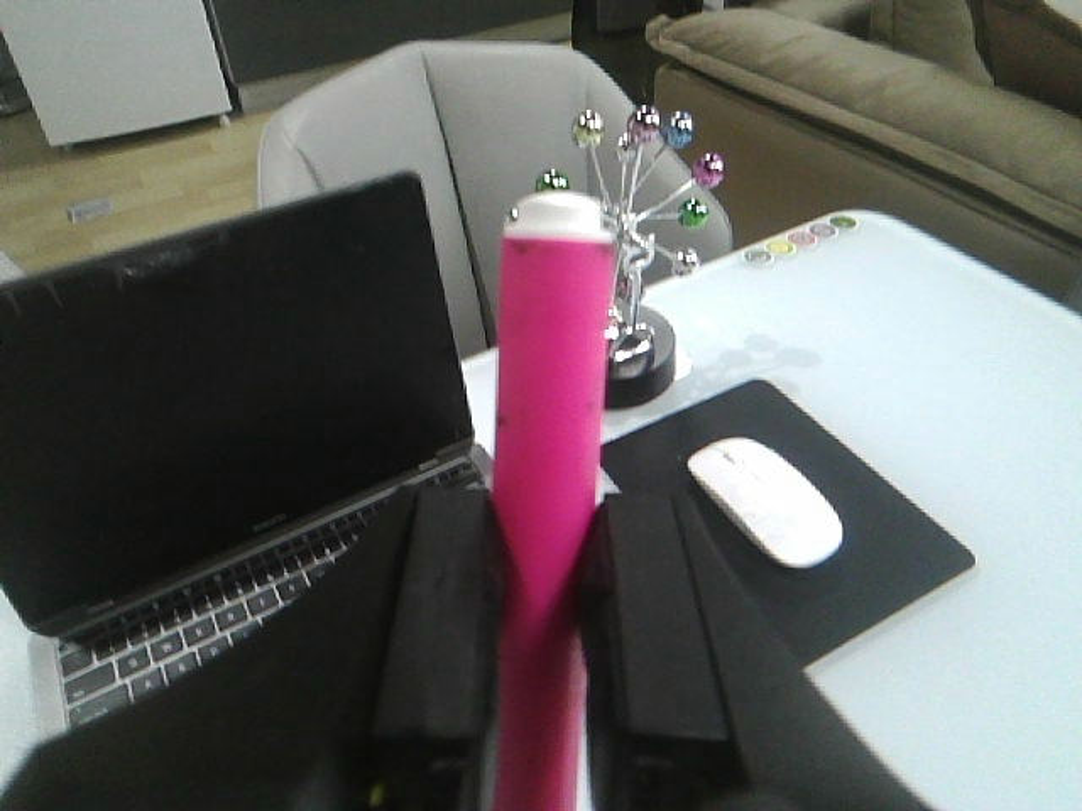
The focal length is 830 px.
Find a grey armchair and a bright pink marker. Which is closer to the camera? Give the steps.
Grey armchair: at (475, 117), depth ~ 82.8 cm
Bright pink marker: at (558, 266), depth ~ 9.9 cm
Depths: 9.9 < 82.8
Answer: bright pink marker
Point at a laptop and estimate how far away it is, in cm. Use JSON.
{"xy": [224, 389], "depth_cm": 50.0}
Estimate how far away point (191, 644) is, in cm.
49.2
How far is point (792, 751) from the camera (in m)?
0.069
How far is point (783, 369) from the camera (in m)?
0.676
